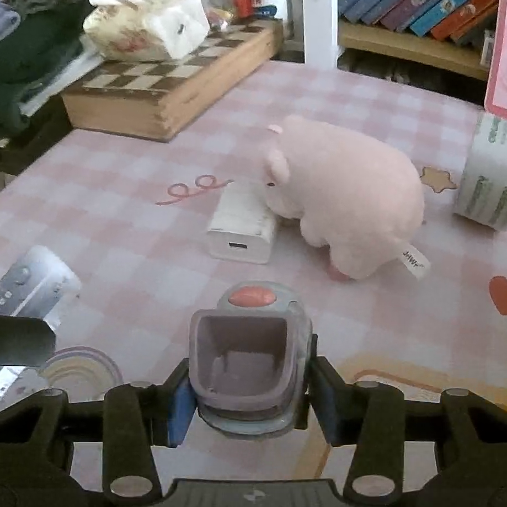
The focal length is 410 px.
how long is the pink plush pig
Answer: My estimate is 10.4 centimetres.
whats closer to the camera the white charger or the pink plush pig
Answer: Pretty sure it's the pink plush pig.
In this image, is the white charger narrower than 9.4 centimetres? Write 1 for yes and 0 for no.
Answer: 1
